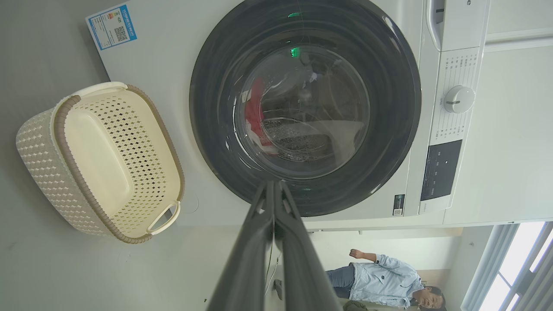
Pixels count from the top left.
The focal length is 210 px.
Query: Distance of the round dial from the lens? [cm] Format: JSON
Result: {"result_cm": 35.0}
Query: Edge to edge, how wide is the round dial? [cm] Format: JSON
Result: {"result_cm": 4.8}
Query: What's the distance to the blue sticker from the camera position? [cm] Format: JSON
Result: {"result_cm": 37.3}
